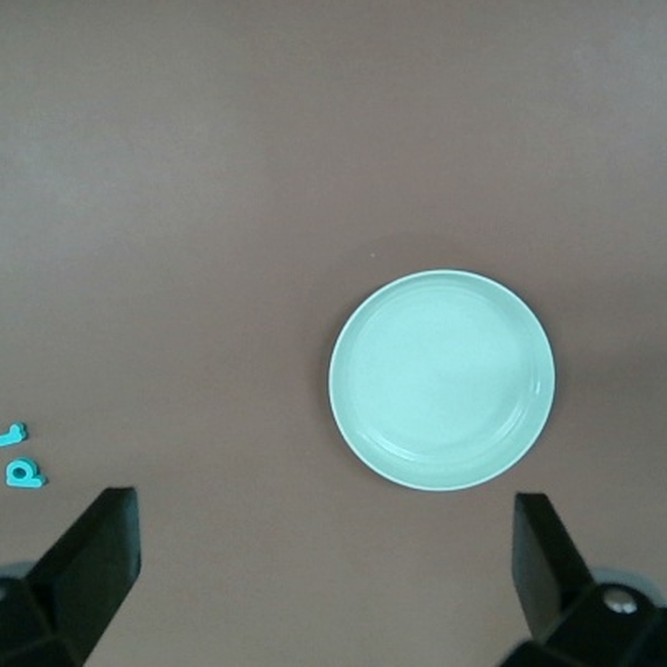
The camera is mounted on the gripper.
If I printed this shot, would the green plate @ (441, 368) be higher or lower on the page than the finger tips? higher
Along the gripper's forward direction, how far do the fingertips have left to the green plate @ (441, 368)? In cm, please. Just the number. 40.5
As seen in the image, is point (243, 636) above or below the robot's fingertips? below
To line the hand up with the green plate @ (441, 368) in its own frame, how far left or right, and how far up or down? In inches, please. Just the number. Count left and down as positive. (-3.0, 2.9)
